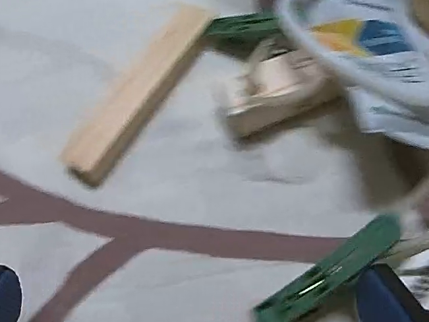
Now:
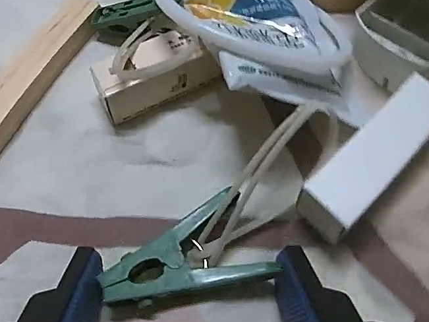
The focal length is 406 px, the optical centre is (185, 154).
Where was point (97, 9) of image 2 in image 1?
[213, 20]
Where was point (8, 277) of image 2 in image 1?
[126, 283]
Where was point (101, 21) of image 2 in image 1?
[217, 32]
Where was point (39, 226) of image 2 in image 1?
[161, 234]
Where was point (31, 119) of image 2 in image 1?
[149, 127]
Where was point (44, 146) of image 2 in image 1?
[164, 155]
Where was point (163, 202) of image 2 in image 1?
[285, 219]
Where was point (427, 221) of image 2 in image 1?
out of view
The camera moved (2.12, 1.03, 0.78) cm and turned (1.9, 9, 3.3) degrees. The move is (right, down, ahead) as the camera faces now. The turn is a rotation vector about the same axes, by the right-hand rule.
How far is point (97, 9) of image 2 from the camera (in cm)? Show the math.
Match in image 1: (213, 20)
Lens distortion: too large to triangulate
Estimated depth ≈ 17.7 cm
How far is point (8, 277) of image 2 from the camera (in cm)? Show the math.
Match in image 1: (126, 283)
Lens distortion: too large to triangulate
Estimated depth ≈ 12.4 cm
